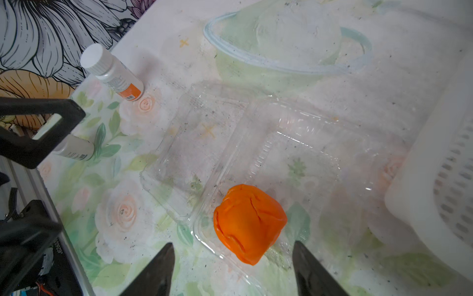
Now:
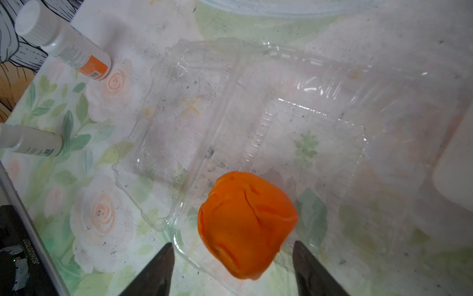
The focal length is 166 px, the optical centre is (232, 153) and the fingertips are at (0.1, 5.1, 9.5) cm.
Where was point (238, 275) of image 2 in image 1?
[243, 257]
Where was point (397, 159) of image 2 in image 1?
[361, 184]
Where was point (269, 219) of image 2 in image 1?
[267, 218]
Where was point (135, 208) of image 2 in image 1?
[158, 208]
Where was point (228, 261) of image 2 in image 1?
[236, 247]
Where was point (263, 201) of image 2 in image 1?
[263, 206]
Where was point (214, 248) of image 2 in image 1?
[227, 237]
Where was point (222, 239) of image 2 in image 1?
[233, 231]
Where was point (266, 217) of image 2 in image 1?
[265, 217]
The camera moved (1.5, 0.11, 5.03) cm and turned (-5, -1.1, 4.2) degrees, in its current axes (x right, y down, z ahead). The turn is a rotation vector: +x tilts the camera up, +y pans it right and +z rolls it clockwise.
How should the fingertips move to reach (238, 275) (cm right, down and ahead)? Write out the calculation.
Same point in image 1: (243, 257)
Lens distortion: small
Corrected for the turn = (243, 257) rotated by (5, 1.1, -4.2) degrees = (252, 237)
Disparity in y = 237 − 275 = -38 px
Pixels from centre = 237 − 153 = 84 px
Depth = (focal length × move down − pixels from centre × move ahead) ÷ disparity = (166 × 0.11 − 84 × 5.03) ÷ (-38) = (18.26 − 422.52) ÷ (-38) = -404.26 ÷ (-38) = 10.6 cm
Right of the camera ≈ 0.4 cm
Down from the camera ≈ 7.2 cm
From the fingertips = (right, down, depth) − fingertips = (0.4, 7.2, 10.6) − (0.1, 5.1, 9.5) = (0.3, 2.1, 1.1) cm
Would the fingertips close on that exact spot? no
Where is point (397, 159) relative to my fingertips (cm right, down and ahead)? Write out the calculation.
Same point in image 1: (361, 184)
Lens distortion: small
Corrected for the turn = (361, 184) rotated by (5, 1.1, -4.2) degrees = (366, 160)
Disparity in x = 366 − 397 = -31 px
Pixels from centre = 366 − 232 = 134 px
Depth = (focal length × move right − pixels from centre × move ahead) ÷ disparity = (166 × 1.5 − 134 × 5.03) ÷ (-31) = (249 − 674.02) ÷ (-31) = -425.02 ÷ (-31) = 13.7 cm
Right of the camera = (x − centre x) × depth ÷ focal length = (397 − 232) × 13.7 ÷ 166 = 13.6 cm
Down from the camera = (y − centre y) × depth ÷ focal length = (159 − 153) × 13.7 ÷ 166 = 0.5 cm
From the fingertips = (right, down, depth) − fingertips = (13.6, 0.5, 13.7) − (0.1, 5.1, 9.5) = (13.5, -4.6, 4.2) cm
Would the fingertips close on that exact spot? no
